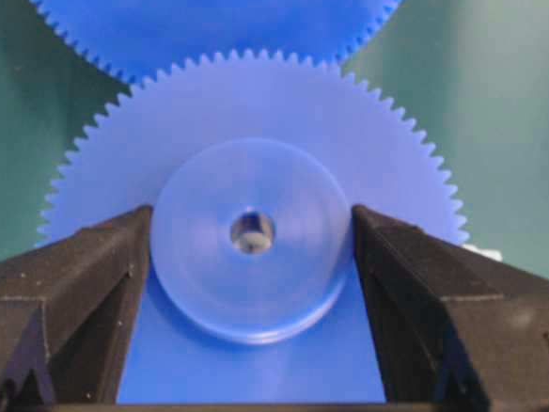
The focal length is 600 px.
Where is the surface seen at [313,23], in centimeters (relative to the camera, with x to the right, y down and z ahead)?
(1.3, -6.0, 19.7)

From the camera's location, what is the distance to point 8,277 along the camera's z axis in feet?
0.349

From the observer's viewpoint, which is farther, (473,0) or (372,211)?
(473,0)

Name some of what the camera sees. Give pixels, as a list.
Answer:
- small gear [258,165]
- shaft [253,233]

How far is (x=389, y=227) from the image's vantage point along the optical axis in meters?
0.140

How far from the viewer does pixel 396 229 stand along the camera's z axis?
138 millimetres

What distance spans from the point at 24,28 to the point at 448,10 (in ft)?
0.585

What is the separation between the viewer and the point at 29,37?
25.0 cm

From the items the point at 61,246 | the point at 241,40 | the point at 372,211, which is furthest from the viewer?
the point at 241,40

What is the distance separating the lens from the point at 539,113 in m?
0.256

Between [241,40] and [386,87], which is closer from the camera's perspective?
[241,40]

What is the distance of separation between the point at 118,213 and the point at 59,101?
0.111m

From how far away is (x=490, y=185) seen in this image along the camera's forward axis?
262 millimetres

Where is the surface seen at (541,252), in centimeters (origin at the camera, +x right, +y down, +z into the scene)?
(11.9, 2.1, 26.7)

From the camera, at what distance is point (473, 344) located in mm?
89

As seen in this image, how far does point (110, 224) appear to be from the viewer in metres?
0.146

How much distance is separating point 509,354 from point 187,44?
144mm

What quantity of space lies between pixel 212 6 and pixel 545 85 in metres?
0.149
